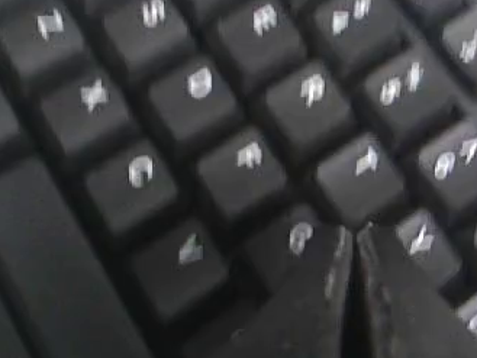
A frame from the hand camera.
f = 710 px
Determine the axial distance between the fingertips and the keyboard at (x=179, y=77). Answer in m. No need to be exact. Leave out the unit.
0.04
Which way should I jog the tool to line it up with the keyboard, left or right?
left
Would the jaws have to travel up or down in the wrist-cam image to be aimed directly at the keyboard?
up
